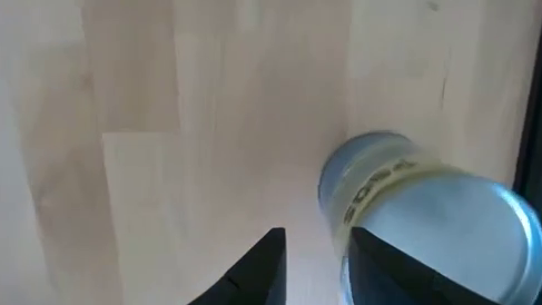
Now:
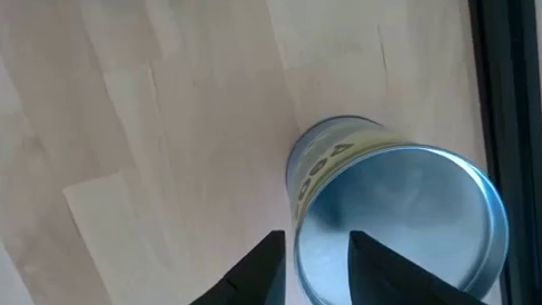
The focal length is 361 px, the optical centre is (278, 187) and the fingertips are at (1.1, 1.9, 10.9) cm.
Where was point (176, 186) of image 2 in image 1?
[211, 159]
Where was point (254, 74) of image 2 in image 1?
[317, 70]
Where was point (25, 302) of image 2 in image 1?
[33, 239]
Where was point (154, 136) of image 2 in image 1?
[204, 105]
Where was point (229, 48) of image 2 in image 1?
[302, 40]
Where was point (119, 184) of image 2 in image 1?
[158, 142]
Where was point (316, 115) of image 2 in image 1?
[364, 125]
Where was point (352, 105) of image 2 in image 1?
[399, 123]
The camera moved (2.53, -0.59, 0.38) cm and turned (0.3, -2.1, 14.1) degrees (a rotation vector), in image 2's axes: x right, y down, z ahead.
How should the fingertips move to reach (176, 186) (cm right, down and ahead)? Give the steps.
In image 1: (211, 159)
Lens distortion: small
Corrected for the turn = (211, 159) rotated by (-0.3, 2.1, -14.1) degrees = (220, 176)
Disparity in x = 220 − 176 = 44 px
Pixels from centre = 220 − 278 = -58 px
Depth = (focal length × move right − pixels from centre × move ahead) ÷ disparity = (361 × 2.53 − (-58) × 0.38) ÷ 44 = (913.33 − (-22.04)) ÷ 44 = 935.37 ÷ 44 = 21.3 cm
Right of the camera = (x − centre x) × depth ÷ focal length = (176 − 278) × 21.3 ÷ 361 = -6.0 cm
Down from the camera = (y − centre y) × depth ÷ focal length = (186 − 187) × 21.3 ÷ 361 = -0.1 cm
Offset = (right, down, depth) − fingertips = (-6.0, -0.1, 21.3) − (1.1, 1.9, 10.9) = (-7.1, -2.0, 10.4) cm
Between the fingers? no
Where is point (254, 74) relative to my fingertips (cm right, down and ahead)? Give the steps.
In image 1: (317, 70)
Lens distortion: small
Corrected for the turn = (317, 70) rotated by (-0.3, 2.1, -14.1) degrees = (301, 64)
Disparity in x = 301 − 254 = 47 px
Pixels from centre = 301 − 278 = 23 px
Depth = (focal length × move right − pixels from centre × move ahead) ÷ disparity = (361 × 2.53 − 23 × 0.38) ÷ 47 = (913.33 − 8.74) ÷ 47 = 904.59 ÷ 47 = 19.2 cm
Right of the camera = (x − centre x) × depth ÷ focal length = (254 − 278) × 19.2 ÷ 361 = -1.3 cm
Down from the camera = (y − centre y) × depth ÷ focal length = (74 − 187) × 19.2 ÷ 361 = -6.0 cm
Offset = (right, down, depth) − fingertips = (-1.3, -6.0, 19.2) − (1.1, 1.9, 10.9) = (-2.4, -7.9, 8.3) cm
Between the fingers? no
